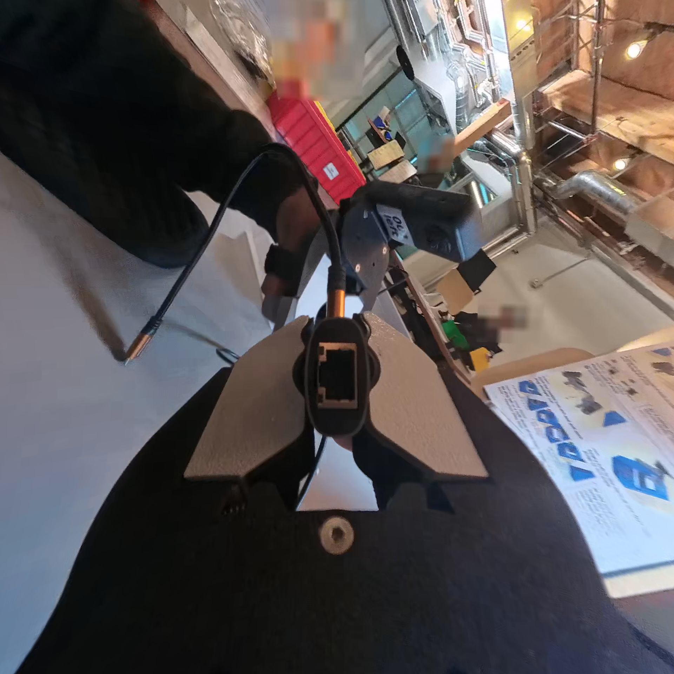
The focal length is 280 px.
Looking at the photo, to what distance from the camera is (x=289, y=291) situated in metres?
0.20

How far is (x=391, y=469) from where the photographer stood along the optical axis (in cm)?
6.8

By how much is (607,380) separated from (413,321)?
1.69 m

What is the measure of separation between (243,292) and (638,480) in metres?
0.62

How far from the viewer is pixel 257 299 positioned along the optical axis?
372mm

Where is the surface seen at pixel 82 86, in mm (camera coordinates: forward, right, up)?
(198, -178, 176)

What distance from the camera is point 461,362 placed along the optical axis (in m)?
2.04

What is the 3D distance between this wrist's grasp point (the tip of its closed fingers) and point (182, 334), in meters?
0.17

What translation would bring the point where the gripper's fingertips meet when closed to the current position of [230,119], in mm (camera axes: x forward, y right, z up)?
(96, -90, 177)

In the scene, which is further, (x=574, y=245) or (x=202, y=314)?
(x=574, y=245)

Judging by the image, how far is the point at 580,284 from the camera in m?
4.19

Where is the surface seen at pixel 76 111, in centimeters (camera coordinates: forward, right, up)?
(21.4, -19.7, 17.0)

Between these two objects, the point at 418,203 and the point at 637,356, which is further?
the point at 637,356

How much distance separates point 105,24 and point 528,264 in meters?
5.77

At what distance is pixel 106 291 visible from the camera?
21.5 cm

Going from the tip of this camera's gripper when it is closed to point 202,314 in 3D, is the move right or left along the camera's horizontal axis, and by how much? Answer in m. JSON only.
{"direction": "left", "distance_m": 0.133}

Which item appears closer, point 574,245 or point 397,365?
point 397,365

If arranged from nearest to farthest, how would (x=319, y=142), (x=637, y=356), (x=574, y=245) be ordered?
(x=637, y=356) < (x=319, y=142) < (x=574, y=245)

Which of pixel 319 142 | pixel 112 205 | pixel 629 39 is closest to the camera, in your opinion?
pixel 112 205

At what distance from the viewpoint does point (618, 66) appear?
2976 millimetres

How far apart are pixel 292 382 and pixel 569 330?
5.16 m

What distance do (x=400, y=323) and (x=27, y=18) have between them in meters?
0.53

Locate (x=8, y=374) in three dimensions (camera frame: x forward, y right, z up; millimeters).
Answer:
(150, -174, -20)

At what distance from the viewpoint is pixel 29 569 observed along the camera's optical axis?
4.89 inches

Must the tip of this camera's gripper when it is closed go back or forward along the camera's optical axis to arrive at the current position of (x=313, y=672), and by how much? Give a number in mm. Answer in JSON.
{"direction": "back", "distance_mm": 108}

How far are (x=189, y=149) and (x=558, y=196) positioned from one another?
5.04 m

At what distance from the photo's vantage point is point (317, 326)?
0.08 meters
